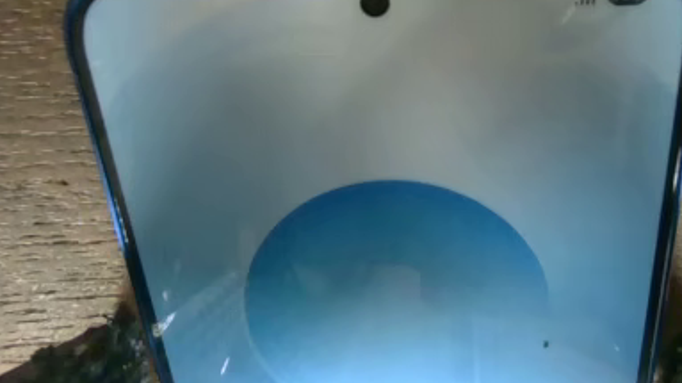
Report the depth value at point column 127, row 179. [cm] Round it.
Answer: Approximately 8 centimeters.
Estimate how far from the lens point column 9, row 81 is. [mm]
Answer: Approximately 87 millimeters.
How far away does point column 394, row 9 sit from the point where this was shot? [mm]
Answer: Approximately 67 millimeters.
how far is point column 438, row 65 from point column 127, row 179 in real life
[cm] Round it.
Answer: Approximately 4 centimeters.
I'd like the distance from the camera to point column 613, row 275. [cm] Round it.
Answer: Approximately 8 centimeters.
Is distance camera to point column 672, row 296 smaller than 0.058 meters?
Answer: No.
